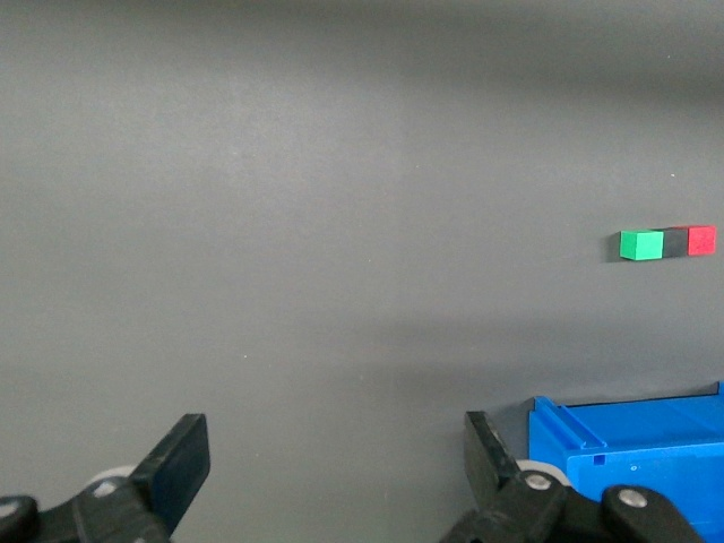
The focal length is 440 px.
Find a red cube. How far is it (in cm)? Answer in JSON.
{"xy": [703, 236], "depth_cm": 57.9}
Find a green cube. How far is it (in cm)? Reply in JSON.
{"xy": [639, 243], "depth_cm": 56.4}
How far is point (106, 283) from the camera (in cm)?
57.1
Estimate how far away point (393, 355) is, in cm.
60.3
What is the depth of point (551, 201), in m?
0.586
